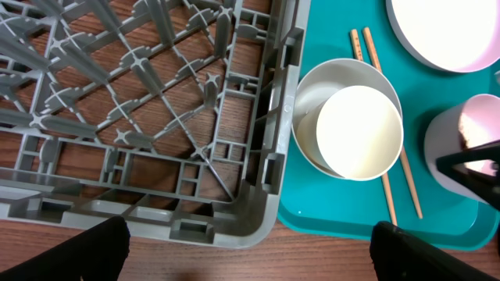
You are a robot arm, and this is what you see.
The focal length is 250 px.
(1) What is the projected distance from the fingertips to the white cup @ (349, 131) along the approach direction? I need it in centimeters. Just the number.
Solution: 11.7
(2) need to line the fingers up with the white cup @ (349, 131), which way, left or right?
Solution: right
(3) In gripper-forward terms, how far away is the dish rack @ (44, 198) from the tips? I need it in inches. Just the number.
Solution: 2.6
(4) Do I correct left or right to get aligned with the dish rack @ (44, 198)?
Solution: left
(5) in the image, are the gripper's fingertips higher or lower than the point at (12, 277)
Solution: higher
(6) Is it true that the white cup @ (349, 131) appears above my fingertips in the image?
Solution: yes
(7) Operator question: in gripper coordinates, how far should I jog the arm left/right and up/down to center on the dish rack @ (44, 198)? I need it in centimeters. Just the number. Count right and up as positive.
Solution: [-14.1, -3.9]
